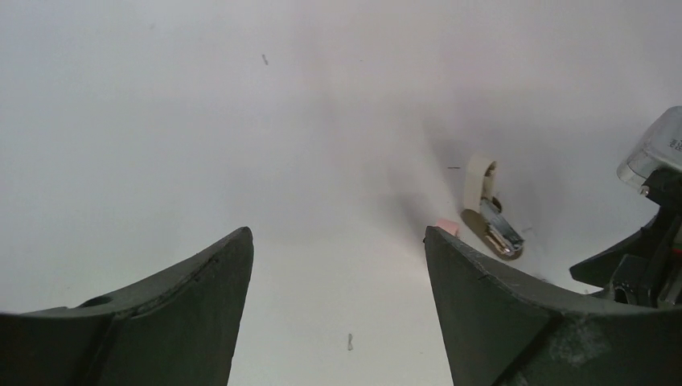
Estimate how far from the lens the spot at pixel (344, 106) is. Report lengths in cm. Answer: Depth: 34.3 centimeters.
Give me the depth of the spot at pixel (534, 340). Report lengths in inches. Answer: 2.6 inches from the camera.
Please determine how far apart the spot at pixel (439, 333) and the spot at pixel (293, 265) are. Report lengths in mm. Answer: About 133 millimeters.
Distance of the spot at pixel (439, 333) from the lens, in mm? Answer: Depth: 287 millimeters.
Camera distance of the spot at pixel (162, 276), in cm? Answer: Roughly 9.3 centimeters from the viewpoint.
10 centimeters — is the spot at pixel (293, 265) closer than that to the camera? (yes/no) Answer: No
